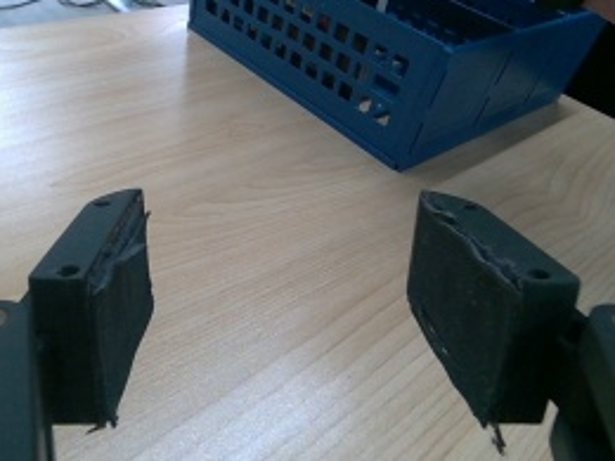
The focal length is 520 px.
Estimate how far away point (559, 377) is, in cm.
7.5
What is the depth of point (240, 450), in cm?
19.8
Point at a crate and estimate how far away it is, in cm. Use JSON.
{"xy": [417, 74], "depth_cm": 31.8}
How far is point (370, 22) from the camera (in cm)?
33.2
